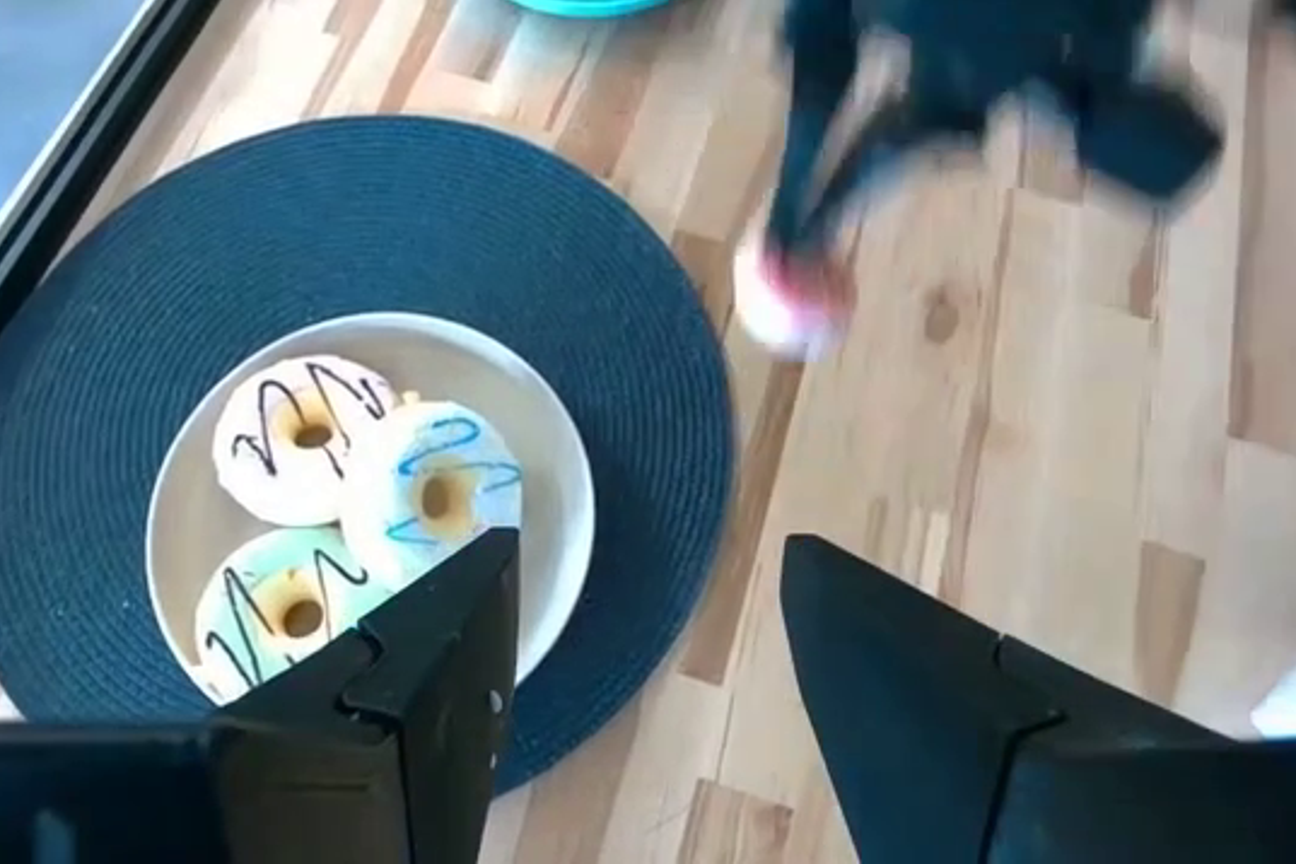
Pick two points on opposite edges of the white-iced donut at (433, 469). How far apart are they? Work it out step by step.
Real size ≈ 8.2 cm
Opposite edges: (342, 528), (503, 441)
Size in the image = √((503 - 342)² + (528 - 441)²) = 183 px
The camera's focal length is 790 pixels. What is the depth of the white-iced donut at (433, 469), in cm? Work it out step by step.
Depth = focal length × real size / size in the image = 790 × 8.2 / 183 = 35.4 cm
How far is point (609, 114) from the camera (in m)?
0.474
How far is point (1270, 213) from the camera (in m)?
0.464
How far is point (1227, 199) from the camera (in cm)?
46.8
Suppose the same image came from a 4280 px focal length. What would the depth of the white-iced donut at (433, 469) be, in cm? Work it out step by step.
Depth = focal length × real size / size in the image = 4280 × 8.2 / 183 = 191.8 cm
